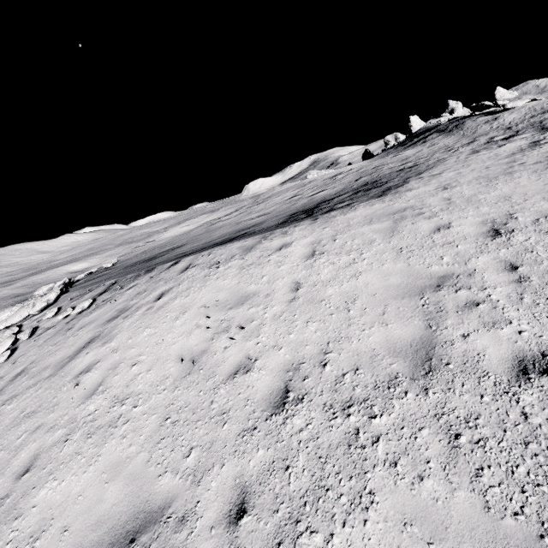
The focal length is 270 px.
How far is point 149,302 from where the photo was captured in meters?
7.95

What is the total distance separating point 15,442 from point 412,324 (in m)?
7.75

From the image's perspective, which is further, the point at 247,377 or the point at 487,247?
the point at 487,247

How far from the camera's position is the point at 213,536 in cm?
301

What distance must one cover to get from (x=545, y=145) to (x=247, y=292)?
49.1 feet

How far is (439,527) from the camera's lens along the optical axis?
2.50 meters

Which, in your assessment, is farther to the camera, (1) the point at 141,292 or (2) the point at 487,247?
(1) the point at 141,292

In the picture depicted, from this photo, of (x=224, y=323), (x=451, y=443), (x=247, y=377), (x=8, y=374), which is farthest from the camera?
(x=8, y=374)

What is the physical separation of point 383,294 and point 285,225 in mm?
5890

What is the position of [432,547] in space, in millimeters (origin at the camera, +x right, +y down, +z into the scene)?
(1402, 2414, 2418)

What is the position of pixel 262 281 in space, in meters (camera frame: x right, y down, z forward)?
(-0.30, 0.19, 7.10)

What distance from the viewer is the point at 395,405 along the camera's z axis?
139 inches

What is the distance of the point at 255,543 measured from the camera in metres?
2.85

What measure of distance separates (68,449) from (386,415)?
5215 mm

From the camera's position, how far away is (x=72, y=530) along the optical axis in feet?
11.7

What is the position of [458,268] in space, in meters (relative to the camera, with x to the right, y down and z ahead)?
(3.62, -0.11, 5.38)

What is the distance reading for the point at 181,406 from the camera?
4.66m

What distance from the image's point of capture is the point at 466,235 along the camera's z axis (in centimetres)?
629

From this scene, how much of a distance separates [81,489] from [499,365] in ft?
19.9

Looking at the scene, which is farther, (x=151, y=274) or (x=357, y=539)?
(x=151, y=274)

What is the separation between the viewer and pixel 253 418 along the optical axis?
13.3 ft

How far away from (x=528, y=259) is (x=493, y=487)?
14.1ft

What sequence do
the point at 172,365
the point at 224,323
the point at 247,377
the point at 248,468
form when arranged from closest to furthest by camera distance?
the point at 248,468, the point at 247,377, the point at 172,365, the point at 224,323
